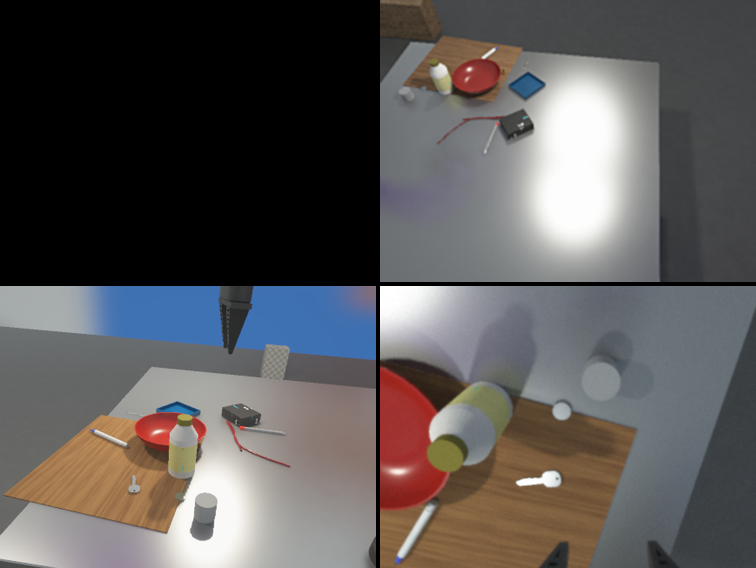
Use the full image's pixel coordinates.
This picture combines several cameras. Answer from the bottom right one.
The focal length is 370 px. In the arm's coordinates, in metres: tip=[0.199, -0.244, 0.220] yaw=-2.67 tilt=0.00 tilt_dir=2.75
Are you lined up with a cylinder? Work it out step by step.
Cylinder: pixel (601, 378)
Going straight down, the gripper lands at: (605, 378)
Error right in the picture: about -0.004 m
Error up in the picture: about 0.000 m
Picture right, in the arm's axes = (cos(yaw), sin(yaw)) = (cos(-2.67), sin(-2.67)) = (-0.891, -0.454)
Picture up, in the arm's axes = (-sin(yaw), cos(yaw)) = (0.454, -0.891)
Move = error right * picture right + error up * picture up = -0.004 * (-0.891, -0.454) + 0.000 * (0.454, -0.891) = (0.004, 0.002) m
New position = tip + move = (0.199, -0.244) + (0.004, 0.002) = (0.203, -0.242) m
Distance to move = sqrt(0.004^2 + 0.002^2) = 0.004 m
Lined up (within 0.02 m)? 0.004 < 0.02, so yes
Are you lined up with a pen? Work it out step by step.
Pen: pixel (416, 530)
Going straight down, the gripper lands at: (605, 378)
Error right in the picture: about -0.257 m
Error up in the picture: about -0.207 m
Picture right, in the arm's axes = (cos(yaw), sin(yaw)) = (cos(-2.67), sin(-2.67)) = (-0.891, -0.454)
Picture up, in the arm's axes = (-sin(yaw), cos(yaw)) = (0.454, -0.891)
Move = error right * picture right + error up * picture up = -0.257 * (-0.891, -0.454) + (-0.207) * (0.454, -0.891) = (0.135, 0.301) m
New position = tip + move = (0.199, -0.244) + (0.135, 0.301) = (0.334, 0.057) m
Distance to move = sqrt(0.135^2 + 0.301^2) = 0.330 m
Lined up (within 0.02 m)? 0.330 >= 0.02, so no
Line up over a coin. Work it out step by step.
Coin: pixel (562, 411)
Going straight down, the gripper lands at: (605, 378)
Error right in the picture: about -0.050 m
Error up in the picture: about -0.045 m
Picture right, in the arm's axes = (cos(yaw), sin(yaw)) = (cos(-2.67), sin(-2.67)) = (-0.891, -0.454)
Picture up, in the arm's axes = (-sin(yaw), cos(yaw)) = (0.454, -0.891)
Move = error right * picture right + error up * picture up = -0.050 * (-0.891, -0.454) + (-0.045) * (0.454, -0.891) = (0.024, 0.063) m
New position = tip + move = (0.199, -0.244) + (0.024, 0.063) = (0.223, -0.181) m
Distance to move = sqrt(0.024^2 + 0.063^2) = 0.067 m
Already lined up (within 0.02 m)? 0.067 >= 0.02, so no
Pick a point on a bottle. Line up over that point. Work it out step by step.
Bottle: pixel (469, 426)
Going straight down, the gripper lands at: (605, 378)
Error right in the picture: about -0.121 m
Error up in the picture: about -0.024 m
Picture right, in the arm's axes = (cos(yaw), sin(yaw)) = (cos(-2.67), sin(-2.67)) = (-0.891, -0.454)
Picture up, in the arm's axes = (-sin(yaw), cos(yaw)) = (0.454, -0.891)
Move = error right * picture right + error up * picture up = -0.121 * (-0.891, -0.454) + (-0.024) * (0.454, -0.891) = (0.097, 0.076) m
New position = tip + move = (0.199, -0.244) + (0.097, 0.076) = (0.296, -0.168) m
Distance to move = sqrt(0.097^2 + 0.076^2) = 0.123 m
Already lined up (within 0.02 m)? 0.123 >= 0.02, so no
